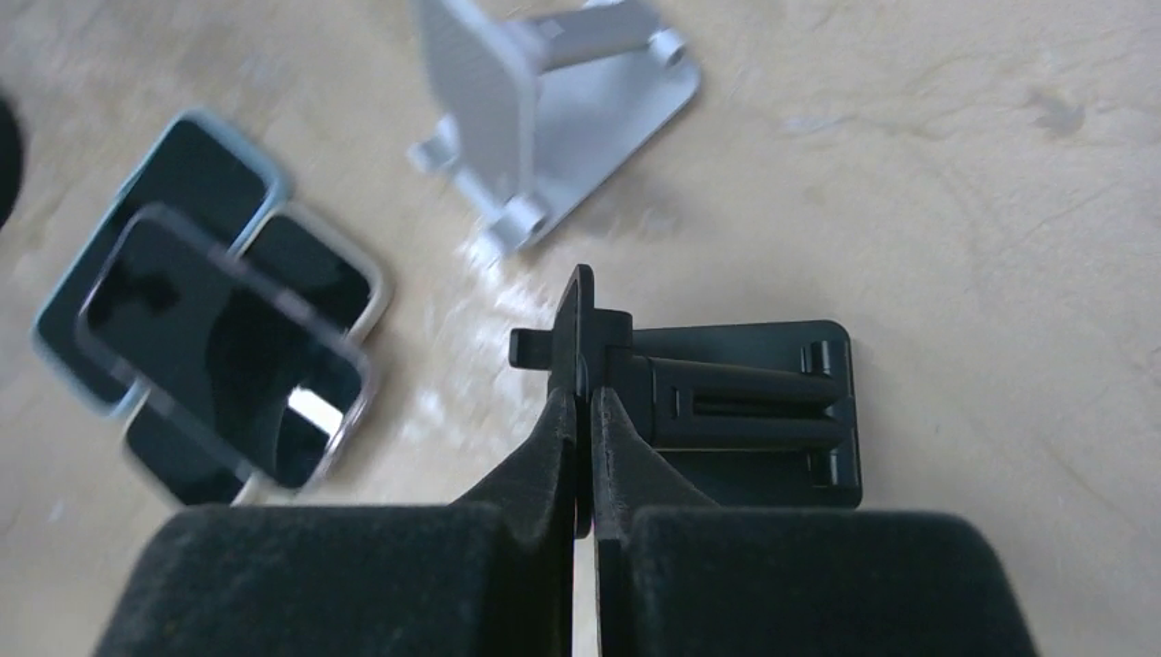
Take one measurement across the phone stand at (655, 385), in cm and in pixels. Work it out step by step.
Actual size ≈ 11.8 cm
Edges: (510, 352), (857, 431)
Apparent size = sqrt((857 - 510)^2 + (431 - 352)^2) = 356 px
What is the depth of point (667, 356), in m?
0.223
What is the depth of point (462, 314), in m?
0.271
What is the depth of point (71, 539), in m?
0.304
